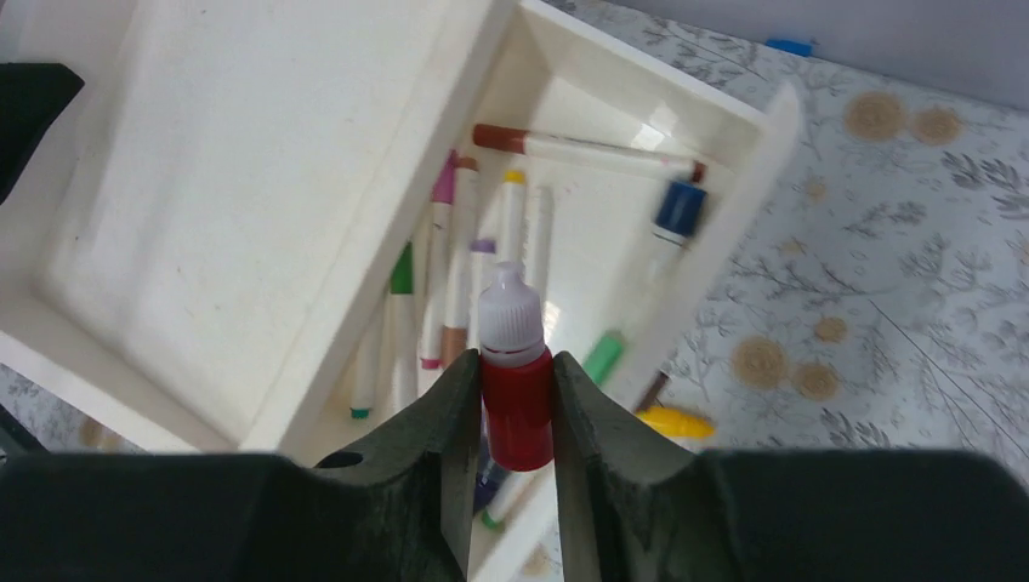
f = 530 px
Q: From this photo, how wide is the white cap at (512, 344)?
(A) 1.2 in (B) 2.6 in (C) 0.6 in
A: C
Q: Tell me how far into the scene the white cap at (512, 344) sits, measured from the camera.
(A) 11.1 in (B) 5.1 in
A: B
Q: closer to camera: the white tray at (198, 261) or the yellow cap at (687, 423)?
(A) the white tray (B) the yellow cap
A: A
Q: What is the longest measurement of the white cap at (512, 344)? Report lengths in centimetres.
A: 2.7 cm
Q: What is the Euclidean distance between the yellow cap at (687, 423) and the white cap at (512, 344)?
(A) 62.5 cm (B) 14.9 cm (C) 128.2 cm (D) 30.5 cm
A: D
